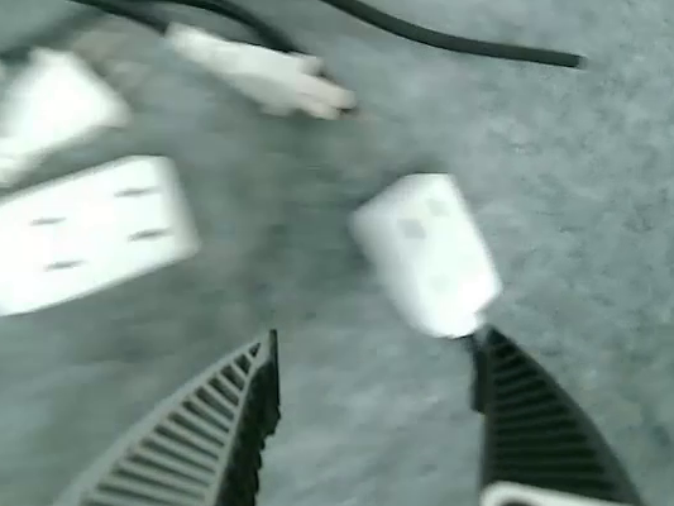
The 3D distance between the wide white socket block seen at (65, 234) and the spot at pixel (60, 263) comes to 0.8 centimetres.
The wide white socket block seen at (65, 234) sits 14.1 centimetres from the camera.
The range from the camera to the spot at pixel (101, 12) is 13.8 centimetres.
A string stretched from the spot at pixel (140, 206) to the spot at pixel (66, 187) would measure 1.8 centimetres.
